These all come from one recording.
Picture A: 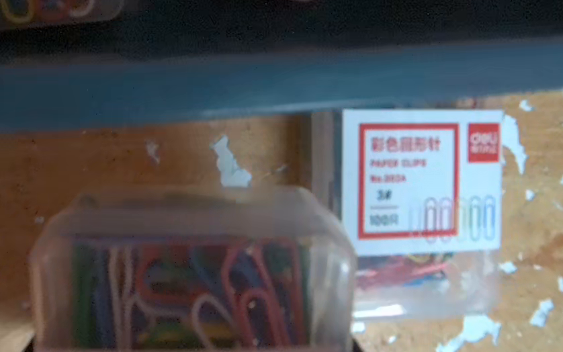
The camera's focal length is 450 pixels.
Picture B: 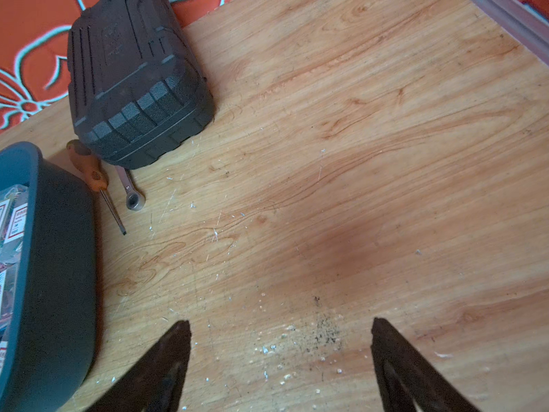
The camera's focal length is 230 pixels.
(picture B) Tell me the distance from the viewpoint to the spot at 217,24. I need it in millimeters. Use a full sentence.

The z-distance from the camera to the spot at 217,24 is 339 millimetres.

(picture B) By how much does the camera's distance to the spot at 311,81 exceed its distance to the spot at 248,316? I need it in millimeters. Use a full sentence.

Along the optical axis, the spot at 311,81 is offset behind the spot at 248,316 by 60 millimetres.

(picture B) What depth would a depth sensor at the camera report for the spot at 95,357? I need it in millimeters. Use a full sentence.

The distance from the camera to the spot at 95,357 is 219 millimetres.

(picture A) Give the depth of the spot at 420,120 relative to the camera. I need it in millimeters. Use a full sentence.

Looking through the camera, the spot at 420,120 is about 127 millimetres away.

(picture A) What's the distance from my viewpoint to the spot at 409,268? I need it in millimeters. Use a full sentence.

The distance from the camera to the spot at 409,268 is 133 millimetres.

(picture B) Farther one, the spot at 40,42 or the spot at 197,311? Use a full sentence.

Depth comparison of the spot at 40,42 and the spot at 197,311: the farther is the spot at 40,42.

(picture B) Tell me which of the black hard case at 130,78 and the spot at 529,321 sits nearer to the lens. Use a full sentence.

Between the black hard case at 130,78 and the spot at 529,321, the one more in the foreground is the spot at 529,321.

